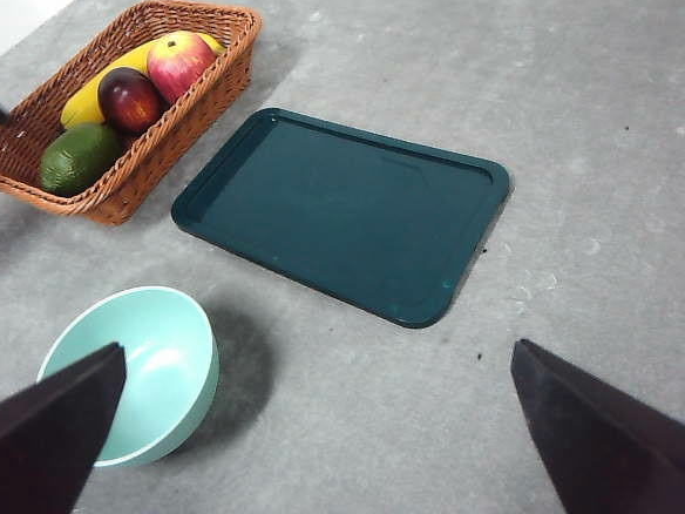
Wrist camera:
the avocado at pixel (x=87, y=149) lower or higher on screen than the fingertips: higher
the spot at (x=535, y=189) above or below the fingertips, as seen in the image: above
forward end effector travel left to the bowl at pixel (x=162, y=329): 23.6 cm
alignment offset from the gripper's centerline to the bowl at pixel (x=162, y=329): left: 11.7 cm / down: 13.8 cm
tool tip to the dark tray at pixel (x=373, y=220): 31.6 cm
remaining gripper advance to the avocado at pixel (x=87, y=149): 38.1 cm
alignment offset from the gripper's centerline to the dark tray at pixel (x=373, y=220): right: 4.5 cm / down: 7.7 cm
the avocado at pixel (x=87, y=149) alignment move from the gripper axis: left: 21.4 cm / down: 3.6 cm
